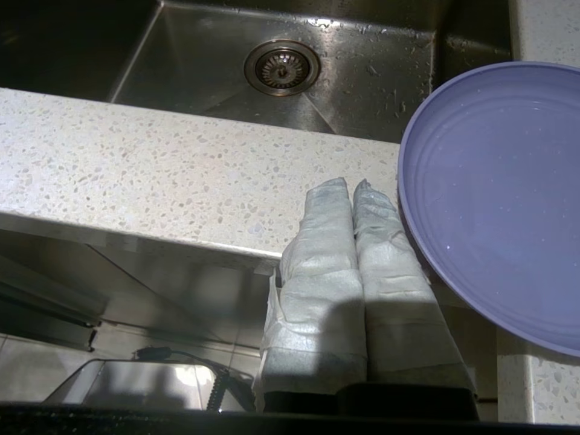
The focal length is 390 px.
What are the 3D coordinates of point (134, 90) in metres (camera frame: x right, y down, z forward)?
(-0.228, -0.188, 0.587)

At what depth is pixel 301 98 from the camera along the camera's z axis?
1.888ft

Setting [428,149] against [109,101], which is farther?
[109,101]

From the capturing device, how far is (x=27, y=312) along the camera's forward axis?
802 mm

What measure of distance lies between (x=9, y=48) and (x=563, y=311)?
1.784 feet

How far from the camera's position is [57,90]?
18.84 inches

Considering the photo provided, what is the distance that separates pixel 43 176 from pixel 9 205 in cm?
2.7

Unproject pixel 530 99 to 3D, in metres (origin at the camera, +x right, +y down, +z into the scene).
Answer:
(0.170, -0.084, 0.265)

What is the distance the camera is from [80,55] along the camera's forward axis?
1.668ft

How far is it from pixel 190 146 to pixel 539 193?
0.773ft

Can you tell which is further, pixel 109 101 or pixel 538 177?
pixel 109 101

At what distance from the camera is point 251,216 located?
249 millimetres

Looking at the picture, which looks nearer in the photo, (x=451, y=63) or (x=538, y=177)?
(x=538, y=177)

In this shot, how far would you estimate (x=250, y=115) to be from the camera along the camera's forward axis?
1.866ft

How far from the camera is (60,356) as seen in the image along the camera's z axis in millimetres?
1022

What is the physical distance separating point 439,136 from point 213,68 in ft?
1.462

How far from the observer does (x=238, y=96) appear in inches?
22.92
